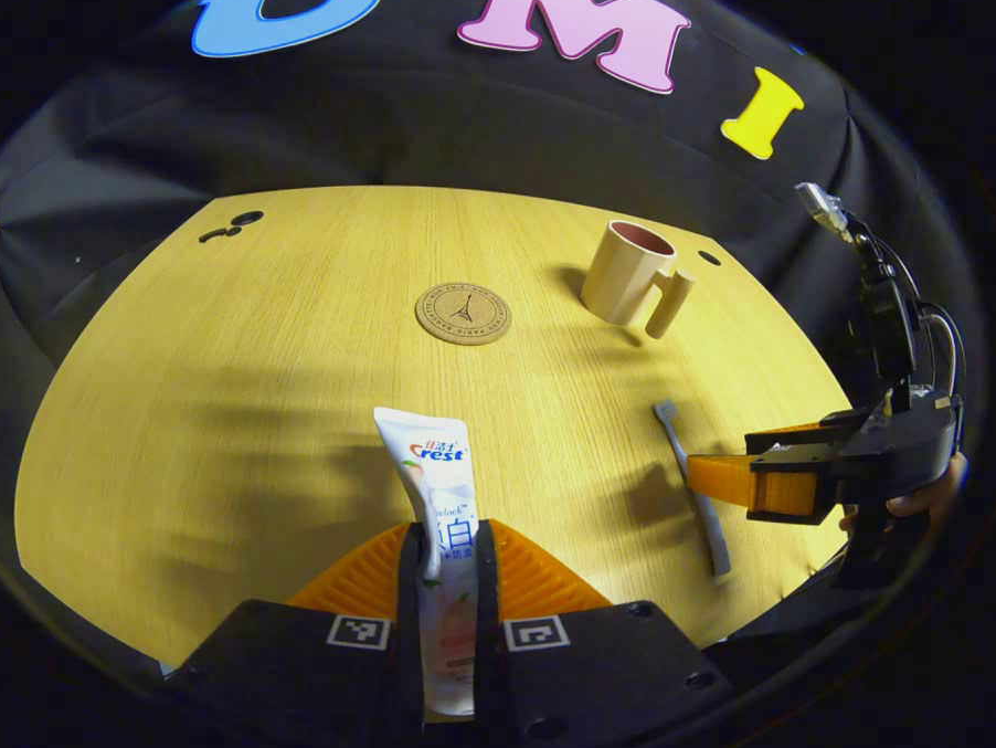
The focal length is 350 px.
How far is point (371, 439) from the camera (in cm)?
23.2
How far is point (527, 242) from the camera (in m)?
0.442
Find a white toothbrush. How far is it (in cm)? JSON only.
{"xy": [667, 410], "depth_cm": 27.1}
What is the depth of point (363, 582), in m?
0.087
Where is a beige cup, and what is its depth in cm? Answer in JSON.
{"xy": [633, 263], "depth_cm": 29.1}
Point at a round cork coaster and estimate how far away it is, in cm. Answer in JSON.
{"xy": [461, 311], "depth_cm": 32.4}
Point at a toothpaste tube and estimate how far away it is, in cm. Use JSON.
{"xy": [426, 440], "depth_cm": 13.8}
